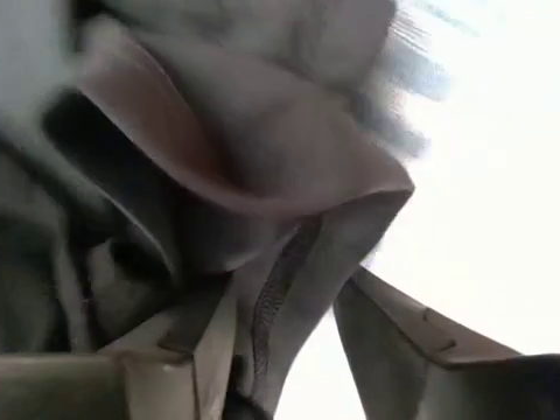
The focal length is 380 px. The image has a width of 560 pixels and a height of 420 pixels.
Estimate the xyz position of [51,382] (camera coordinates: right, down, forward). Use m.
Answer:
(-0.021, 0.016, 0.032)

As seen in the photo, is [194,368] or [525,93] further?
[525,93]

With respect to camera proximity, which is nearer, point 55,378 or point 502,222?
point 55,378

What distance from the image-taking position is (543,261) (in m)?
0.156

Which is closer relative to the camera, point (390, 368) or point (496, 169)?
point (390, 368)

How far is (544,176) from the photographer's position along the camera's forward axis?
0.488 feet

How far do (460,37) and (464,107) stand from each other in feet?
0.083

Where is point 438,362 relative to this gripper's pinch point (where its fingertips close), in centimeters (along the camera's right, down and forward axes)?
(2.4, 0.5, -4.8)

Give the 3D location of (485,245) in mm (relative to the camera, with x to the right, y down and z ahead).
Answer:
(82, 14, 159)

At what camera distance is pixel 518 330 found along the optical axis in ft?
0.538

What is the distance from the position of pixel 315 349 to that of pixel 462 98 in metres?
0.127

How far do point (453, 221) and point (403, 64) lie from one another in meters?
0.065

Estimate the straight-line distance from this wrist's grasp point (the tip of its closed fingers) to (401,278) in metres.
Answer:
0.081

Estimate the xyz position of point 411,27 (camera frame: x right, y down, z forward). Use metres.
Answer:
(0.049, -0.068, 0.146)

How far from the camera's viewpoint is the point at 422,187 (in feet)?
0.523

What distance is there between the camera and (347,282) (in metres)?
0.099

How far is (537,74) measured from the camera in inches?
5.57

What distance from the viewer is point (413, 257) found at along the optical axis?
6.56 inches

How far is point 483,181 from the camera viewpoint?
15.4cm

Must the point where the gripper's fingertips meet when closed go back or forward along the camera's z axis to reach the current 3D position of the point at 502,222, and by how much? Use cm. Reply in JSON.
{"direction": "forward", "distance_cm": 4.6}

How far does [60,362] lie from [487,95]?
0.159 metres

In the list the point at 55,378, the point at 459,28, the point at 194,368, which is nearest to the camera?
the point at 55,378

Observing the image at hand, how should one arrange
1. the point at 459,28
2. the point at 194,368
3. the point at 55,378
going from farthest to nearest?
the point at 459,28 > the point at 194,368 > the point at 55,378

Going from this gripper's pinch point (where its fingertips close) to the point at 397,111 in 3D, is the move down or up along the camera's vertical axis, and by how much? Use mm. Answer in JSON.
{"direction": "up", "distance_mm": 58}

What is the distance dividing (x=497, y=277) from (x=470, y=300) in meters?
0.014

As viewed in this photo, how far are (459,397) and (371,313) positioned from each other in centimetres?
2.8

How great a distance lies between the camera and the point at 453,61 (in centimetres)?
14.6
